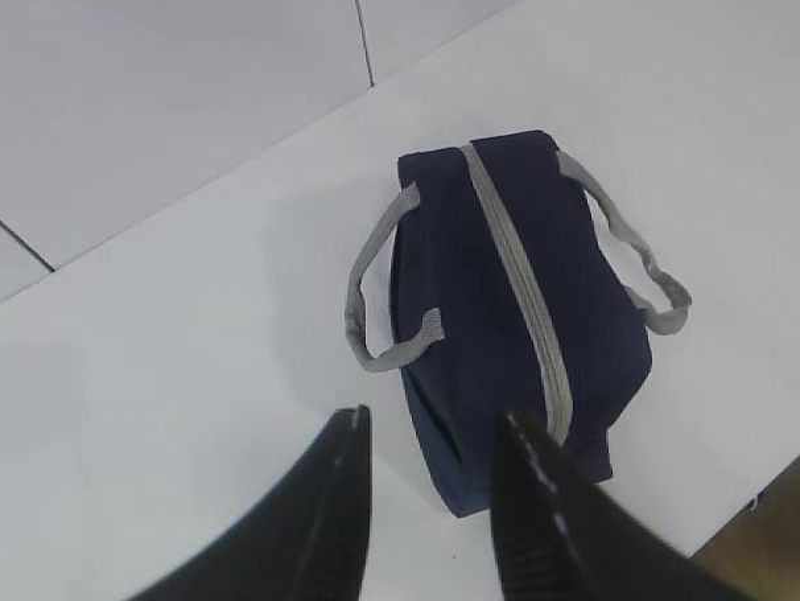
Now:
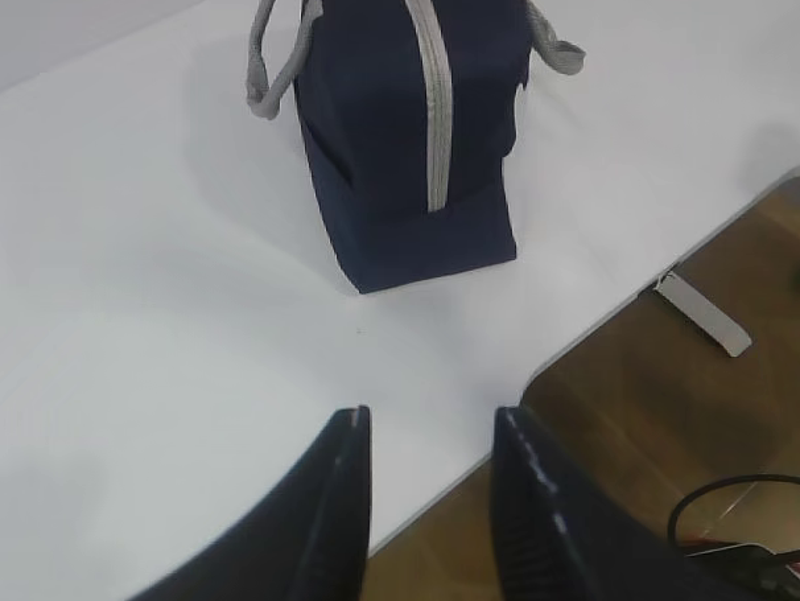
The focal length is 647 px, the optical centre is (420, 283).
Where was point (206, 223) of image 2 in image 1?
[296, 422]
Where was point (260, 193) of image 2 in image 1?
[347, 385]
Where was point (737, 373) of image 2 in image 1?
hidden
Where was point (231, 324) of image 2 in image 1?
hidden
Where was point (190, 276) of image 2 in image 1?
hidden
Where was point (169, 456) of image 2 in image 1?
out of view
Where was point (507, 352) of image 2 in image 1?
hidden
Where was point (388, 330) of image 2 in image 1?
[485, 557]
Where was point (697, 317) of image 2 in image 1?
hidden
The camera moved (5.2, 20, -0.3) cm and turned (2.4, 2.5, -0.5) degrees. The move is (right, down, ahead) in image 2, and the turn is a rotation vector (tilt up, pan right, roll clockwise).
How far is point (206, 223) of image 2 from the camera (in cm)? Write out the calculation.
Same point in image 1: (296, 422)
Lens distortion: small
Without the rotation = (296, 422) rotated by (-2.4, -2.5, 0.5) degrees = (264, 451)
Shift in y = 451 - 223 = 228 px
Pixels from centre = 451 - 283 = 168 px
Depth = (focal length * move down - pixels from centre * move ahead) / shift = (647 * 20 - 168 * (-0.3)) / 228 = (12940 - (-50.4)) / 228 = 12990.4 / 228 = 57.0 cm
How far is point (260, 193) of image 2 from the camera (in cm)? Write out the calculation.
Same point in image 1: (347, 385)
Lens distortion: small
Without the rotation = (347, 385) rotated by (-2.4, -2.5, 0.5) degrees = (317, 413)
Shift in y = 413 - 193 = 220 px
Pixels from centre = 413 - 283 = 130 px
Depth = (focal length * move down - pixels from centre * move ahead) / shift = (647 * 20 - 130 * (-0.3)) / 220 = (12940 - (-39)) / 220 = 12979 / 220 = 59.0 cm
